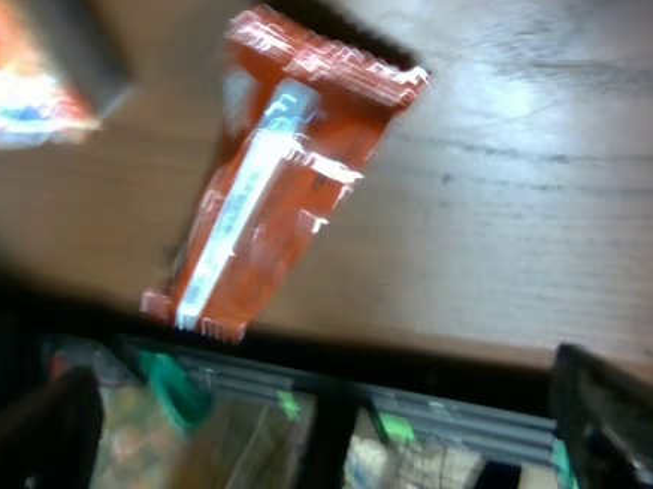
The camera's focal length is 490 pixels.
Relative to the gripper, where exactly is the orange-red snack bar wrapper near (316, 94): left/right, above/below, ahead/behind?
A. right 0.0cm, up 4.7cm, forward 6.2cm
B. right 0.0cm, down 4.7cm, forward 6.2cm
A. right 0.0cm, up 4.7cm, forward 6.2cm
